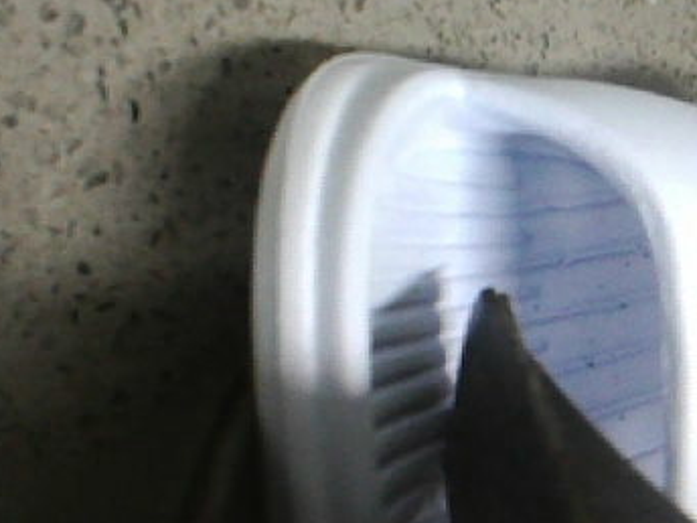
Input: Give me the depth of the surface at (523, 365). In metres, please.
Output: Estimated at 0.106 metres.
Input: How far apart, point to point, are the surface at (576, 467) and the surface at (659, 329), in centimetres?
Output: About 7.8 centimetres.
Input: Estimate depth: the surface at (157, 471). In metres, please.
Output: Looks like 0.090 metres.
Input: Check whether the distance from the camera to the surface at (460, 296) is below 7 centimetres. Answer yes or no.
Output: no
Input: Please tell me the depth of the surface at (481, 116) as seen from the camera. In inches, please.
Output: Estimated at 5.6 inches.
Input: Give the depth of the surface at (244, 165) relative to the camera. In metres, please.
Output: Estimated at 0.133 metres.
